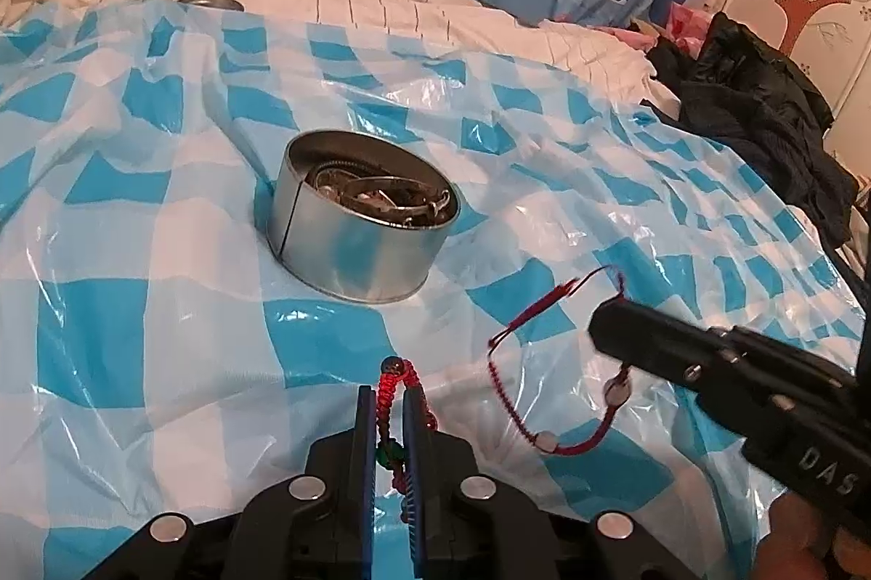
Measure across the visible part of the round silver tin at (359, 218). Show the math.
Physical span ≈ 8.8 cm
Endpoints: (278, 177), (434, 256)
Span in pixels = √((434 - 278)² + (256 - 177)²) = 175 px
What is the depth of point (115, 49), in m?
0.294
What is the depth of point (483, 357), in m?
0.206
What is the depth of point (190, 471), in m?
0.150
